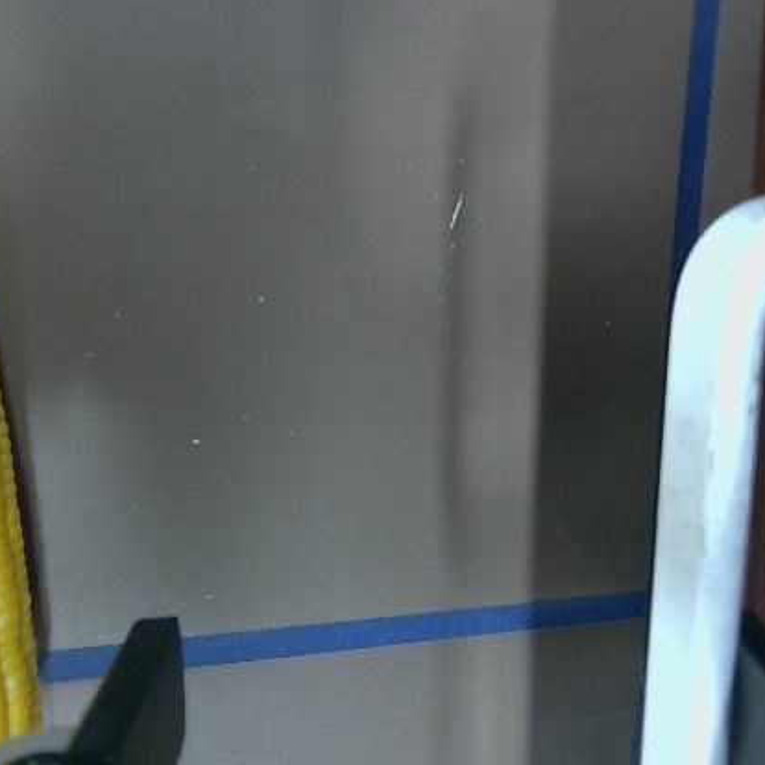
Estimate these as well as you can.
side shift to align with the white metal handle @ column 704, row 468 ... Right 1.4 inches.
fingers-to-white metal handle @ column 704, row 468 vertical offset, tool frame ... Up 1.6 inches.
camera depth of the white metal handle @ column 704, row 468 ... 4.9 inches.
